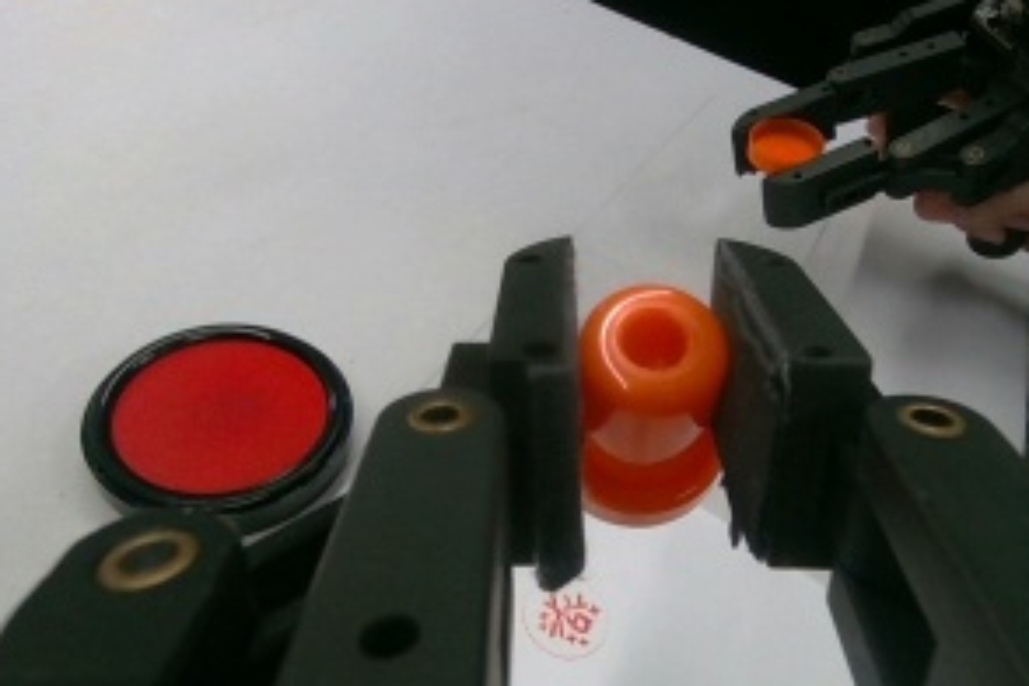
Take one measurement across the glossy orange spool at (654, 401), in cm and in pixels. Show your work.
Real size ≈ 3.0 cm
Edge pixels: (654, 288), (654, 523)
Apparent size = 523 − 288 = 235 px
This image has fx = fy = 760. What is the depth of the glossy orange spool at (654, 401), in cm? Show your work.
Distance from the camera = focal length × real size ÷ apparent size = 760 × 3.0 ÷ 235 = 9.7 cm
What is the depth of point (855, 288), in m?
0.34
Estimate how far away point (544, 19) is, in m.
0.47
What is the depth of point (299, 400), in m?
0.22
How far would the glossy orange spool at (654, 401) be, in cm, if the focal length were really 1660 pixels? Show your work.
Distance from the camera = focal length × real size ÷ apparent size = 1660 × 3.0 ÷ 235 = 21.2 cm
